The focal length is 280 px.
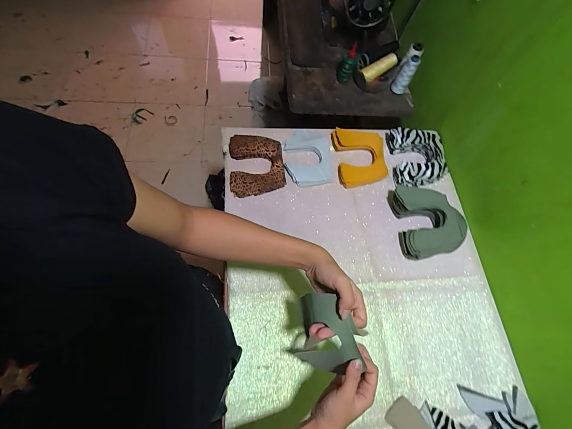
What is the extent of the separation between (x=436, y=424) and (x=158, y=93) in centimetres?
198.8

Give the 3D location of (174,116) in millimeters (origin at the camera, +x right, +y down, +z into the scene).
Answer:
(-656, -577, 1662)

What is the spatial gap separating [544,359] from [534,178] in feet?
1.169

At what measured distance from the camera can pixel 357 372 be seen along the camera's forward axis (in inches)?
14.84

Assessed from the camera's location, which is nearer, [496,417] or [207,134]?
[496,417]

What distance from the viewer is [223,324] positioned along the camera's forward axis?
414 millimetres

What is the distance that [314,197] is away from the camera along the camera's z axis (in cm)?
70.4

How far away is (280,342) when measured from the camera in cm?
56.2

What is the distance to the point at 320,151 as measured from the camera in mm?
730

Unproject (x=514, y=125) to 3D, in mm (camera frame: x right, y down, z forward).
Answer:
(487, -189, 601)

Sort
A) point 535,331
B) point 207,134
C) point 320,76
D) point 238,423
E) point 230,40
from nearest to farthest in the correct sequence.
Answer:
point 238,423 < point 535,331 < point 320,76 < point 207,134 < point 230,40

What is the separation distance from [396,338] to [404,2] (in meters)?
1.089

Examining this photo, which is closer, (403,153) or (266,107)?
(403,153)

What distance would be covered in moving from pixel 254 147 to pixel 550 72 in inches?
24.26

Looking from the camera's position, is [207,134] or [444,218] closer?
[444,218]

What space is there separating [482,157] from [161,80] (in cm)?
188.1

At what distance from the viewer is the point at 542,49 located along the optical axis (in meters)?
0.553

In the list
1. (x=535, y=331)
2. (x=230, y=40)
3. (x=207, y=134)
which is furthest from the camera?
(x=230, y=40)

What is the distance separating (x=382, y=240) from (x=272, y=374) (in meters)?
0.380

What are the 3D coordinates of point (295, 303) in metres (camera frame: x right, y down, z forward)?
(0.021, 0.187, 0.589)

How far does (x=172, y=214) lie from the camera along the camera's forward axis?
353 mm

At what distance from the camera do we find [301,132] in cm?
76.0

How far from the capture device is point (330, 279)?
1.227 feet
